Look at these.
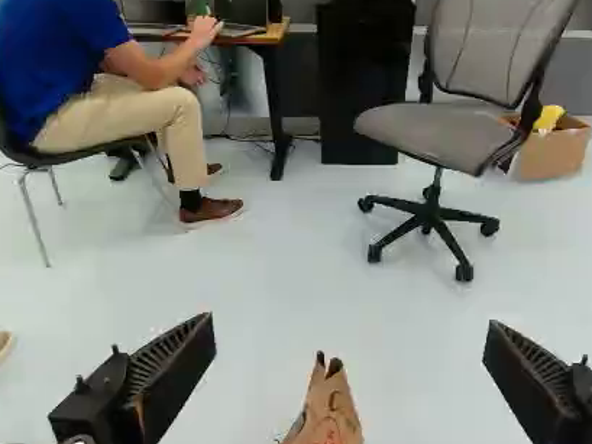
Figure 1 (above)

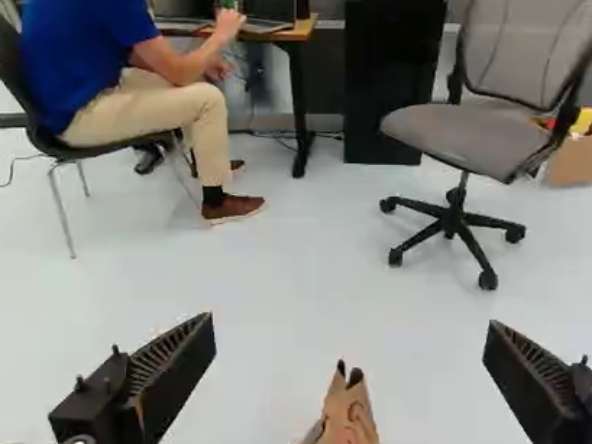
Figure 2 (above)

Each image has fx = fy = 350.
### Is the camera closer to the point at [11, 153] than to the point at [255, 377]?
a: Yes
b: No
b

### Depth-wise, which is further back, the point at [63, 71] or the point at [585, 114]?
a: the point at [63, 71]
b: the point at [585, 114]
b

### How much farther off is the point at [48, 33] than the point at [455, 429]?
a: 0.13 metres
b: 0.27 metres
b

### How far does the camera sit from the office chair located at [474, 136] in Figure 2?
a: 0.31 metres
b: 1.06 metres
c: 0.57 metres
b

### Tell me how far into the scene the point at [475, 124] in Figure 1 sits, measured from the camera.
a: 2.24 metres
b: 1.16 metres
b

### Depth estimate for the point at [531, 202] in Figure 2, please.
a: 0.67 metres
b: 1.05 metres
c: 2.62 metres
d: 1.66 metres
d

